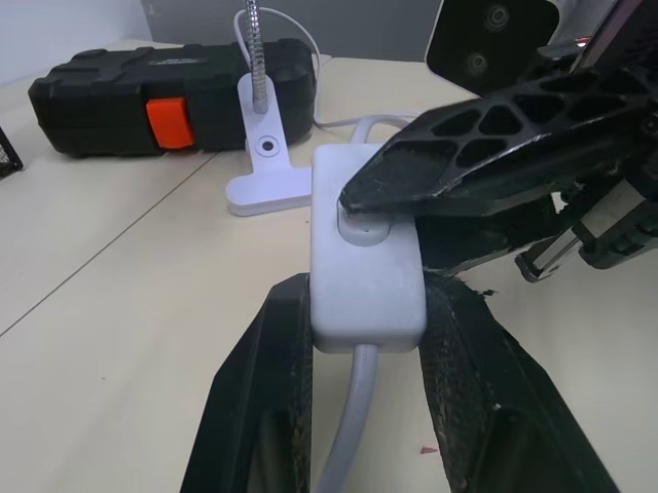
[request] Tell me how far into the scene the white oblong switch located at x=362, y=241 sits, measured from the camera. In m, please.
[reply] 0.086
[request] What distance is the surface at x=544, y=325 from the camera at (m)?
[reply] 0.204
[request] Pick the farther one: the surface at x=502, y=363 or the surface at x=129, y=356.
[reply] surface at x=129, y=356
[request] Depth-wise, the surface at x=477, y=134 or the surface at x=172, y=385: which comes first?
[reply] surface at x=477, y=134
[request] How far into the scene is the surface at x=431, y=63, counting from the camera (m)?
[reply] 0.154
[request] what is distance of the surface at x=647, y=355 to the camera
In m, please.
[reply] 0.188
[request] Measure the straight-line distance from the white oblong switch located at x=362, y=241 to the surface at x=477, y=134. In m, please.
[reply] 0.032
